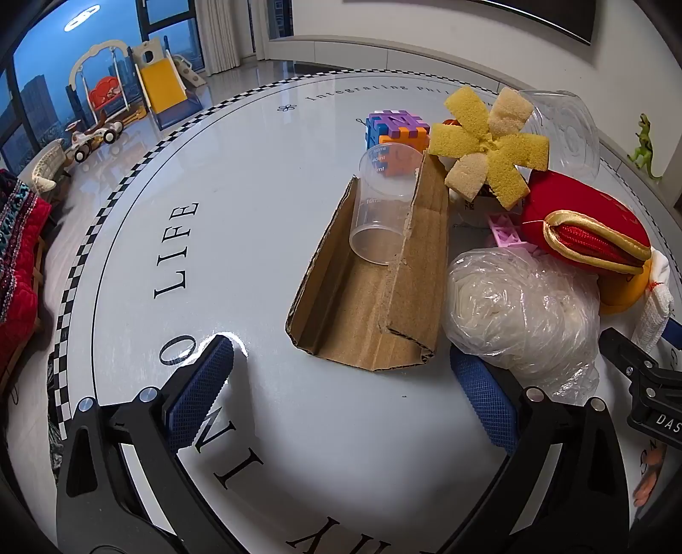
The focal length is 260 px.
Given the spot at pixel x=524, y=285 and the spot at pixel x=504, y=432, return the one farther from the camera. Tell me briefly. The spot at pixel x=524, y=285 is the more distant one.
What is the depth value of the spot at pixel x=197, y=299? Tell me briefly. 128 millimetres.
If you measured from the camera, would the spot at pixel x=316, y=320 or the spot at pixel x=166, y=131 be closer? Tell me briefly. The closer one is the spot at pixel x=316, y=320.
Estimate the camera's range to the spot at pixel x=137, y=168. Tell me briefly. Around 217 millimetres.
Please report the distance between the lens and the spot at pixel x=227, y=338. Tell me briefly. That's 105 millimetres.
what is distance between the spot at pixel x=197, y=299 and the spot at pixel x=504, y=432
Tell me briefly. Somewhere around 151 millimetres.
